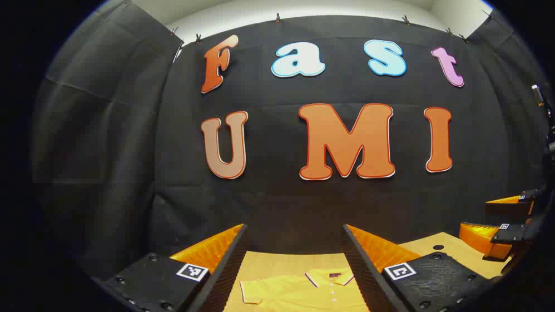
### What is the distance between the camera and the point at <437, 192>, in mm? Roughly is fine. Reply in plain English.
533 mm.

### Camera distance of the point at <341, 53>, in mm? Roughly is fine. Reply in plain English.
The depth is 682 mm.

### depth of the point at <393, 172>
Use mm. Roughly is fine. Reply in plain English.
Maybe 593 mm.

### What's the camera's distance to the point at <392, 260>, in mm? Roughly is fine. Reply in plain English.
Maybe 73 mm.

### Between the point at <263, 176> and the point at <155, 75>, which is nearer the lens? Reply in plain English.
Pretty sure it's the point at <263, 176>.

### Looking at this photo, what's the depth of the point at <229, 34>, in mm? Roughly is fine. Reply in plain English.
Estimated at 898 mm.

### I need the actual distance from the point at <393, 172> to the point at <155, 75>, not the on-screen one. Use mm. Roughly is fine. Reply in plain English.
approx 1441 mm

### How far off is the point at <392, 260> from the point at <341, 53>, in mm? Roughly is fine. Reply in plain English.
They're about 909 mm apart.

